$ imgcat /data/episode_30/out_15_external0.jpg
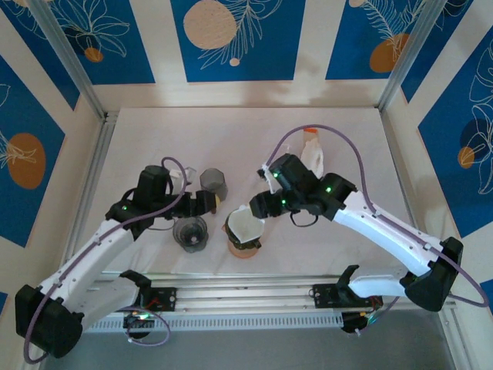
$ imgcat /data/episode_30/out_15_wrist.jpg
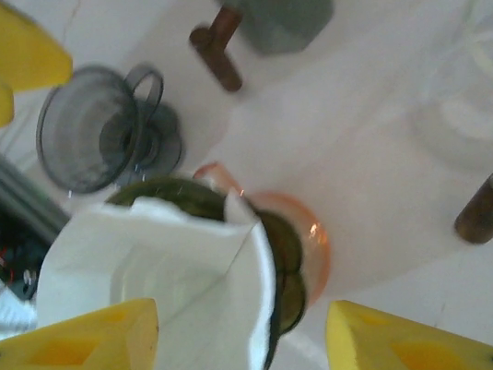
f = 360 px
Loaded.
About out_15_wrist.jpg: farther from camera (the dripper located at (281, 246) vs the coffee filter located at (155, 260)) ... The dripper.
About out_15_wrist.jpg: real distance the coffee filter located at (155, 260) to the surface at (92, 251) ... 3.4 centimetres.
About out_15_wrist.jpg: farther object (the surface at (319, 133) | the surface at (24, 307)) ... The surface at (24, 307).
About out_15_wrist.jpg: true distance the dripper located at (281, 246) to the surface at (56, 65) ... 15.8 centimetres.
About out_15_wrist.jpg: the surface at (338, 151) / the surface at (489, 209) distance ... 12.1 centimetres.
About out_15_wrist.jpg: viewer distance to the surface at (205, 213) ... 15.9 centimetres.
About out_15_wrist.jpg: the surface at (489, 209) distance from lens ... 19.7 centimetres.
